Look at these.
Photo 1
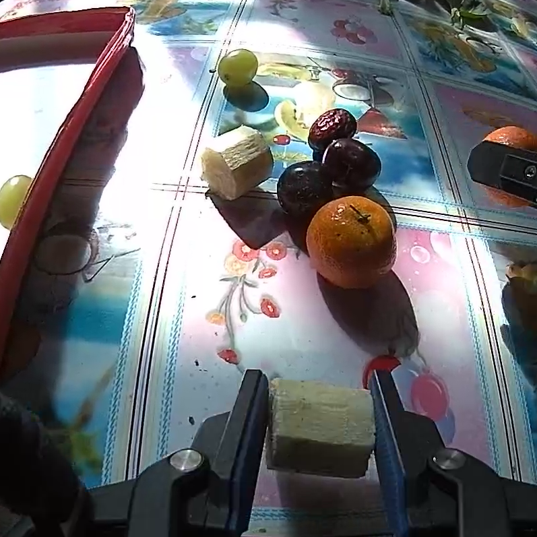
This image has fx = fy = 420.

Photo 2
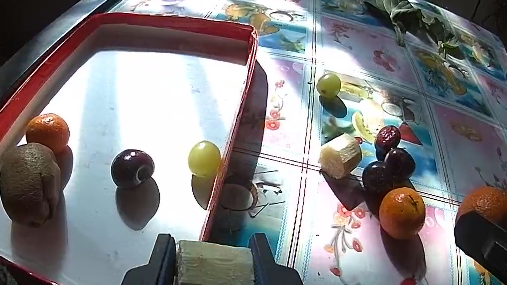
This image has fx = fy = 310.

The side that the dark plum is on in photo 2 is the left.
